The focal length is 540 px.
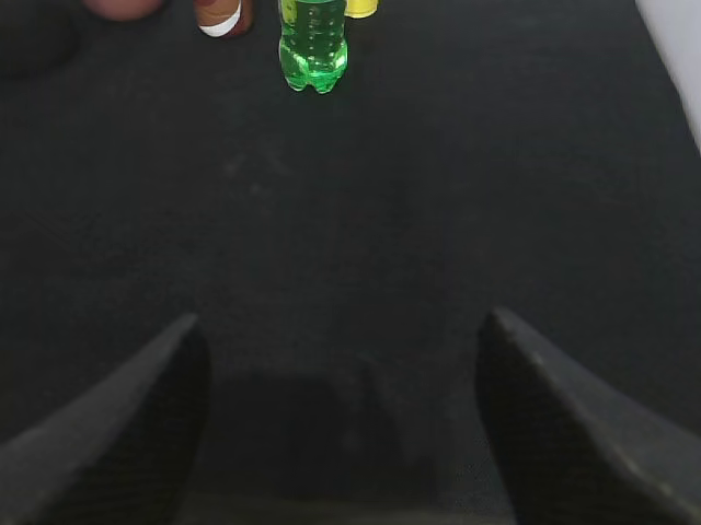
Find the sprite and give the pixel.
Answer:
(314,49)

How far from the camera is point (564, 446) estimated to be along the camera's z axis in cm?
7.8

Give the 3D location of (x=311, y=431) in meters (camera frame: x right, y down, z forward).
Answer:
(-0.020, 0.091, 0.260)

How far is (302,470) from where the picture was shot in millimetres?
251

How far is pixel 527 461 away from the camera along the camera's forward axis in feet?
0.295

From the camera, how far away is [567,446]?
7.7cm

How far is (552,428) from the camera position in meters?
0.082

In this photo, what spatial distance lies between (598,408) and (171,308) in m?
0.251

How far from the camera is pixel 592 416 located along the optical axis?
7.4 cm

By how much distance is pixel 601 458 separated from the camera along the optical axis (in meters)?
0.069

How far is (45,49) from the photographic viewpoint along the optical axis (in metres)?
0.383

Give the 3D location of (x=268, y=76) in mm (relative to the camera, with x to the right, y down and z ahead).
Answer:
(-62, -124, 399)
